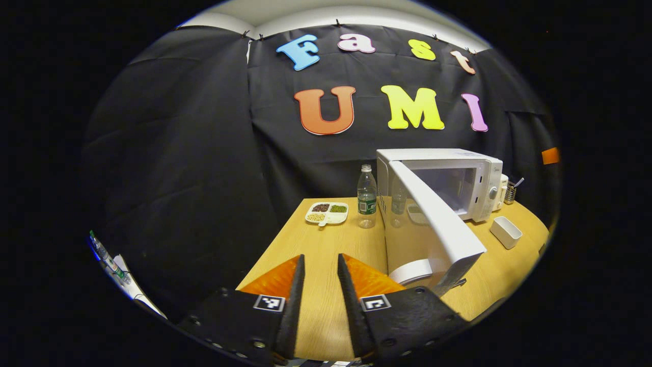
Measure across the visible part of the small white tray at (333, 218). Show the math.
Physical size ≈ 14.8 cm
Edges: (306, 214), (347, 214)
Size in pixels = 347 − 306 = 41 px
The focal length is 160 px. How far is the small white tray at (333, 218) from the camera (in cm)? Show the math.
Distance from the camera = focal length × physical size ÷ size in pixels = 160 × 14.8 ÷ 41 = 57.8 cm
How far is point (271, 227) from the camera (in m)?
0.817
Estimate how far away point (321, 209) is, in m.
0.603
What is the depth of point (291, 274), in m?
0.099
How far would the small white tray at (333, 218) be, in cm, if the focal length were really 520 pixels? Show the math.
Distance from the camera = focal length × physical size ÷ size in pixels = 520 × 14.8 ÷ 41 = 187.7 cm
